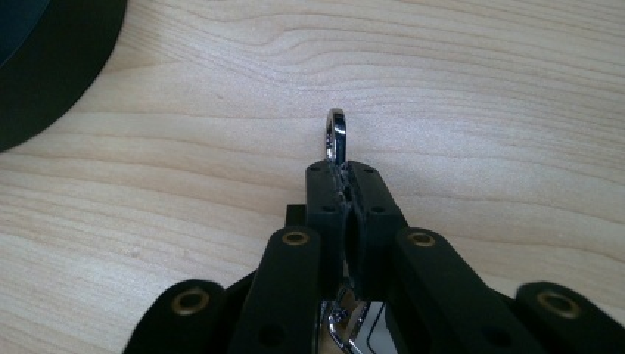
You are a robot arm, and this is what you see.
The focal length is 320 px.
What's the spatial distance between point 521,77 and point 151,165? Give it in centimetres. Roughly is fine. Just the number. 15
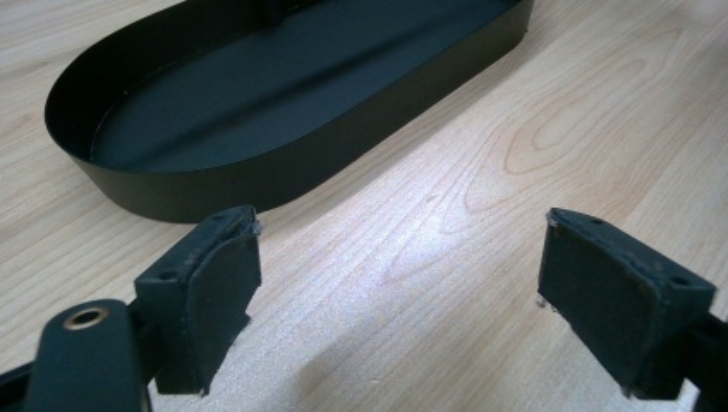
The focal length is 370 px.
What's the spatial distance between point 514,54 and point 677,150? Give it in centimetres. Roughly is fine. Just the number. 10
